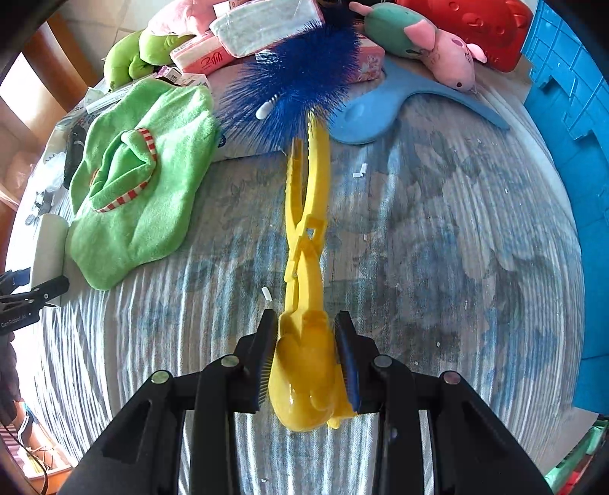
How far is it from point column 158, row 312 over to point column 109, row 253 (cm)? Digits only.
7.1
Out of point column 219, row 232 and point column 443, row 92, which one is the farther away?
point column 443, row 92
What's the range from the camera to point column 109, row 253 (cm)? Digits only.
14.7
